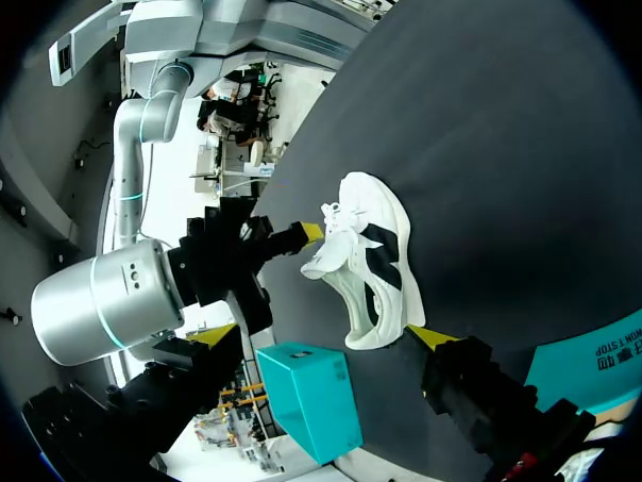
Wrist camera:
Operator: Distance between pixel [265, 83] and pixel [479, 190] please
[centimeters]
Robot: Roughly 435.3 centimeters
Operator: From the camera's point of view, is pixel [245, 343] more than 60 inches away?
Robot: Yes
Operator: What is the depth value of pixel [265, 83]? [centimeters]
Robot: Roughly 330.0 centimeters
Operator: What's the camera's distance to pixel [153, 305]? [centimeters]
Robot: Roughly 14.8 centimeters
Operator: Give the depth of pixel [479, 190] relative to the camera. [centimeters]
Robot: Roughly 22.7 centimeters
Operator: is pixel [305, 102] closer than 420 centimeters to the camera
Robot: Yes
